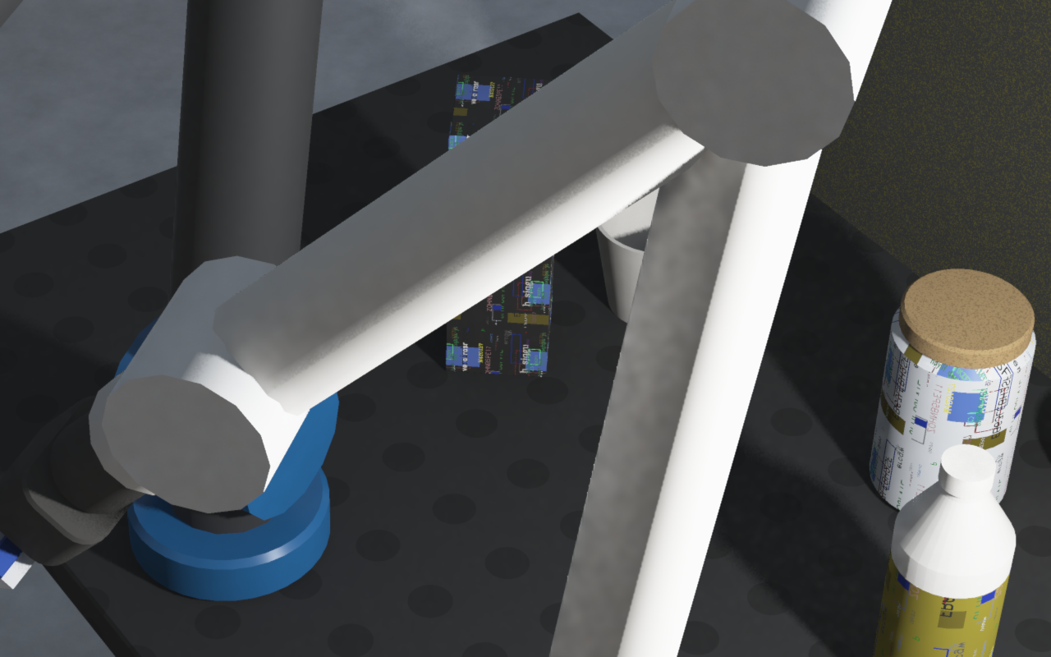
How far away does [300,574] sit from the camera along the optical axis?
1.58 meters

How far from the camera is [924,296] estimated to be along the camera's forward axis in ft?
5.20

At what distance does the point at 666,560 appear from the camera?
109.0cm

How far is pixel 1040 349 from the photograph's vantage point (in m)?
2.00

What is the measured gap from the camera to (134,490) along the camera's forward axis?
1127 mm

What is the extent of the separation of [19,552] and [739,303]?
37.9 cm

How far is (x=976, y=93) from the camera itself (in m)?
1.95

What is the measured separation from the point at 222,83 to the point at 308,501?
30.6cm

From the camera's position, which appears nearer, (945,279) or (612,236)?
(945,279)

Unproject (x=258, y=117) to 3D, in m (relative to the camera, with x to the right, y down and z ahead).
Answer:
(-0.145, -0.115, 1.409)

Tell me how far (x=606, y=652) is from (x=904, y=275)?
75.8cm

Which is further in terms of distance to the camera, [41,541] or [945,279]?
[945,279]

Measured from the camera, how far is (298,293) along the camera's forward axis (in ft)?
3.33

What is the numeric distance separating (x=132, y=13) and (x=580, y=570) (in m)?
2.13

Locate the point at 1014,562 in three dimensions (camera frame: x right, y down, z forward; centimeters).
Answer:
(30.5, 14.6, 161.7)

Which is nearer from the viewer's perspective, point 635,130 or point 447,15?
point 635,130

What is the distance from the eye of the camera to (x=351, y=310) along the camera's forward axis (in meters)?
1.00
